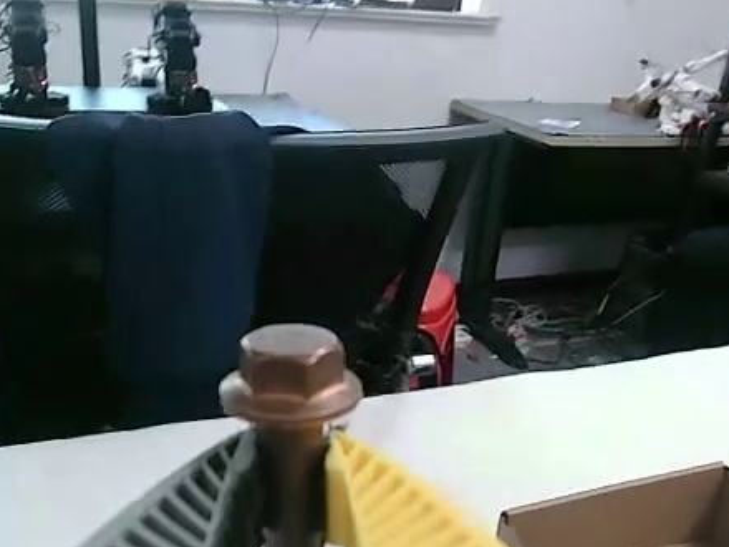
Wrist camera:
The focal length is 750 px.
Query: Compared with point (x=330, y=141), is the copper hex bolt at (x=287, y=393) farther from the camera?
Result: No
